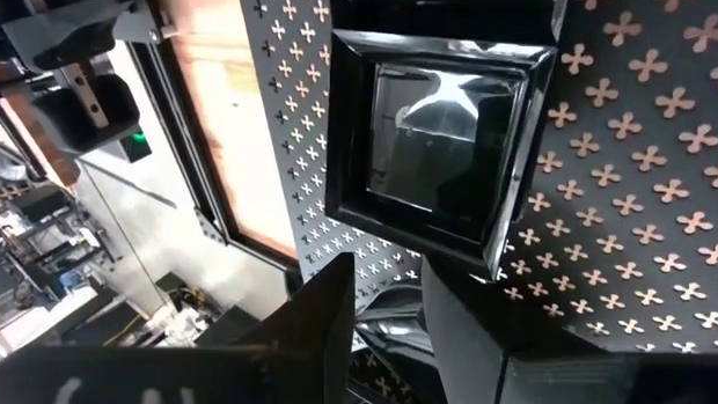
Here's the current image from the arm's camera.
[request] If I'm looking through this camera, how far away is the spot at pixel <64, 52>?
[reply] around 9.3 inches
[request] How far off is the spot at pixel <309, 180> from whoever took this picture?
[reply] around 7.8 inches
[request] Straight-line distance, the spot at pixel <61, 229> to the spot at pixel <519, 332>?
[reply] around 230.0 inches
